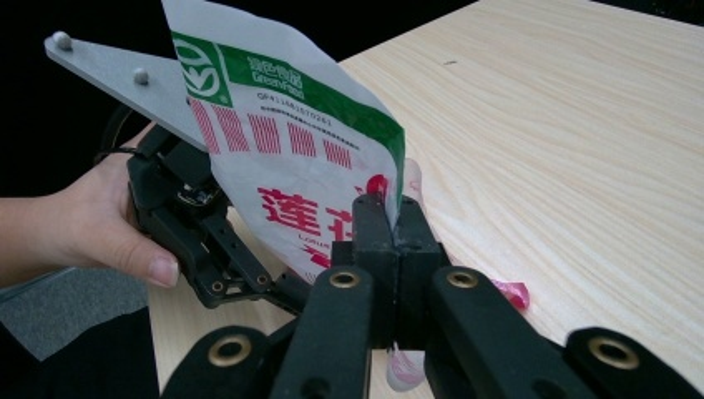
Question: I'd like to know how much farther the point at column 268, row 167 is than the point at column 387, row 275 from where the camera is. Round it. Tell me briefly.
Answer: That's about 4 cm.

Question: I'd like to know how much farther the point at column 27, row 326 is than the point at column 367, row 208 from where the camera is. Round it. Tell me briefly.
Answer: That's about 101 cm.

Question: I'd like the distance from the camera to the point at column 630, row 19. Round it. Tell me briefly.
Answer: Around 42 cm.

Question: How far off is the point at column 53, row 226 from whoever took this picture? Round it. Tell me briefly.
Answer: It's about 20 cm away.

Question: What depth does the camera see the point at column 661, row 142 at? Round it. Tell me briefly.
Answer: 29 cm from the camera.

